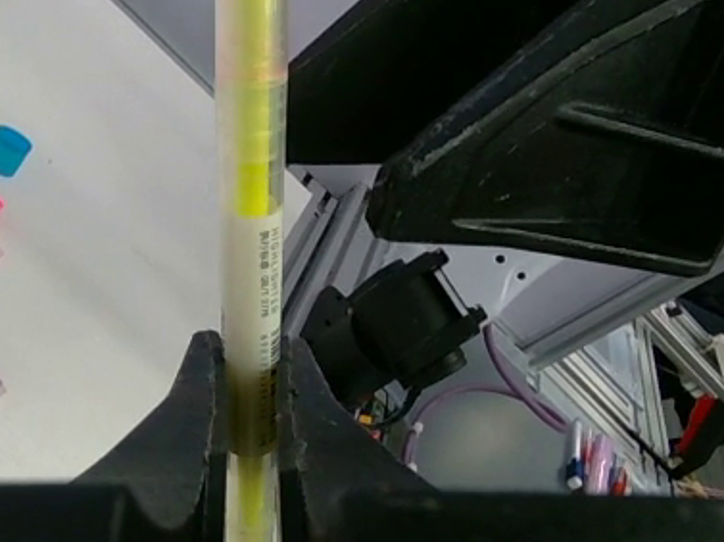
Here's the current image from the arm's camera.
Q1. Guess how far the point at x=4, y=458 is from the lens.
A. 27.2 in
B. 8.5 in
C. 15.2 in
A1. C.

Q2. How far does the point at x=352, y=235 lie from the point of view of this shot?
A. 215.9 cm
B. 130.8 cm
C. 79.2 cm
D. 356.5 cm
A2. C.

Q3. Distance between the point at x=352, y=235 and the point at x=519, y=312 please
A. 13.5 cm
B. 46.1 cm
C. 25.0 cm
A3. C.

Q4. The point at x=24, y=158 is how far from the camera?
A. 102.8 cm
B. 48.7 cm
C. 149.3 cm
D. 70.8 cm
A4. B.

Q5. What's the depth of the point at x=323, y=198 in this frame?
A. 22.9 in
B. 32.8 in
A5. B.

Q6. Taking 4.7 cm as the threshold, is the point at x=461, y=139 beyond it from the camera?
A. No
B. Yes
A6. B.

